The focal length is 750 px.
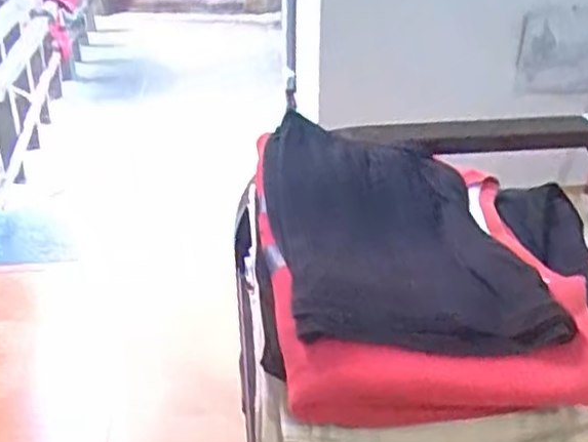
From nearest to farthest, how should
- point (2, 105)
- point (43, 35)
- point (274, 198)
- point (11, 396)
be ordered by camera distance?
point (274, 198) → point (11, 396) → point (2, 105) → point (43, 35)

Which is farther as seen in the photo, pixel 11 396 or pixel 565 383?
pixel 11 396

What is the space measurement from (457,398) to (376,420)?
52 mm

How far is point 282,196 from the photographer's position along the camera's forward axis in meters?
0.636

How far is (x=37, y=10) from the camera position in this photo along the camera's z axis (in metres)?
2.187

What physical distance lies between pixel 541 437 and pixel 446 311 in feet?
0.315

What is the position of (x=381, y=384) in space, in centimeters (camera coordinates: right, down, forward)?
(5.1, 9.5, 43.7)

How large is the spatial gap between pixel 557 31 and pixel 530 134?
68.3cm

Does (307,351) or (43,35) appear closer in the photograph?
(307,351)

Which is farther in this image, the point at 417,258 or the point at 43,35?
the point at 43,35

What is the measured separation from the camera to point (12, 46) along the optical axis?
1862 millimetres

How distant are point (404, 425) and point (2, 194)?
1.847 meters

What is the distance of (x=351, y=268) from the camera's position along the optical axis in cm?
51.8

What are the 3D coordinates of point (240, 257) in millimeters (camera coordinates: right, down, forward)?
(-57, 39, 795)

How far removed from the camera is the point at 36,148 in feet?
7.894

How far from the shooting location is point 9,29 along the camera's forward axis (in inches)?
73.03

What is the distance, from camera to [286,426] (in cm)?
47.2

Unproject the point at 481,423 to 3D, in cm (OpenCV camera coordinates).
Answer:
(11.9, 12.8, 47.5)

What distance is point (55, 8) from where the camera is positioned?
2.686 m

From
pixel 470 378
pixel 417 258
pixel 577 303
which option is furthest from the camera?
pixel 417 258

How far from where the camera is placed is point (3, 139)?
197.8cm

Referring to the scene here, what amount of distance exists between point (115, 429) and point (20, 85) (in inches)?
47.67

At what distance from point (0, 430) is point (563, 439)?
0.872m
